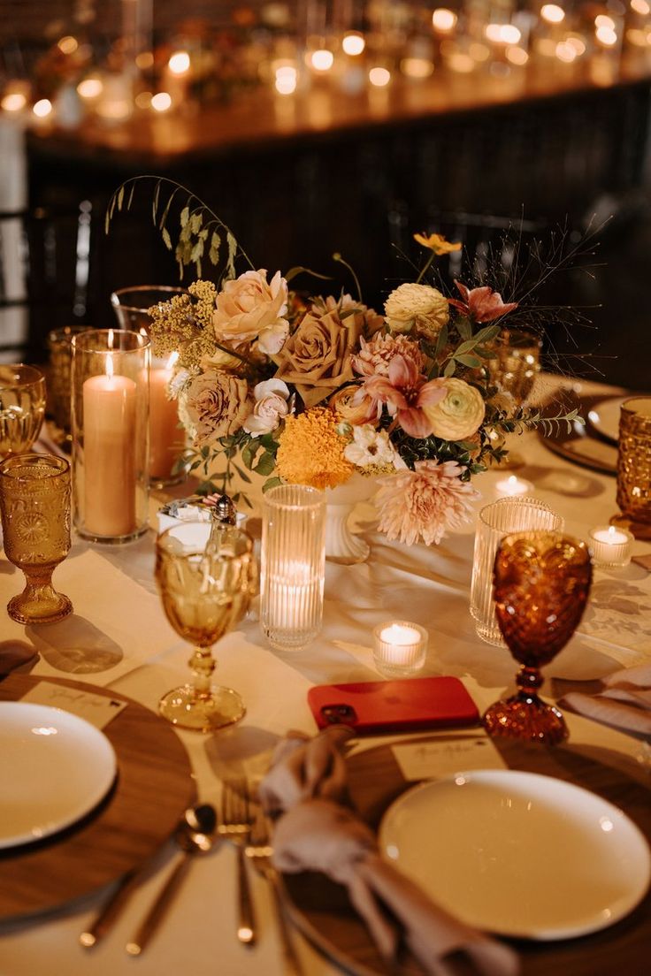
how long is the thing, the amber glass goblet at (536, 625)
=> Around 17 cm
how long is the thing, the pillar candle at (109, 455)
=> Around 16 cm
how long is the thing, the red smartphone
=> Around 14 cm
Tell me which of the pillar candle at (109, 455) and the gold fork at (239, 839) is more distant from the lens.
=> The pillar candle
Estimate how far from the lens the amber glass goblet at (536, 625) is.
=> Around 142 cm
